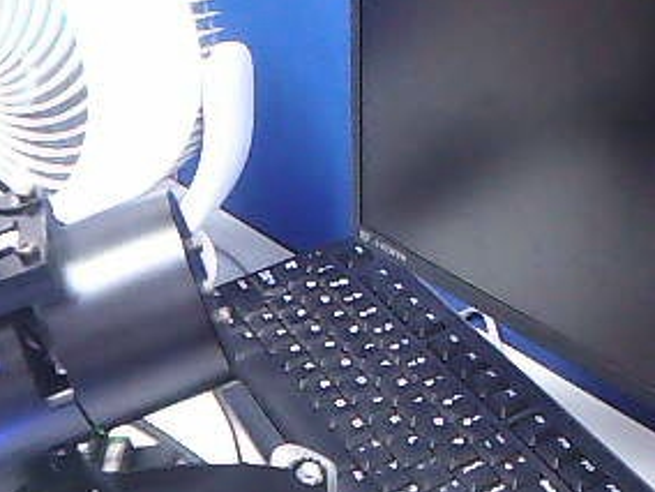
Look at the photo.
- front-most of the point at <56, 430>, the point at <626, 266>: the point at <56, 430>
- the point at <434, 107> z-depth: 18.2 inches
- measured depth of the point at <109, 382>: 11.2 inches
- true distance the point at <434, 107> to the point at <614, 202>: 3.7 inches
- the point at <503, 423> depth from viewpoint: 22.4 inches
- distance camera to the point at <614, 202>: 16.1 inches
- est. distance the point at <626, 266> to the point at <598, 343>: 1.8 inches
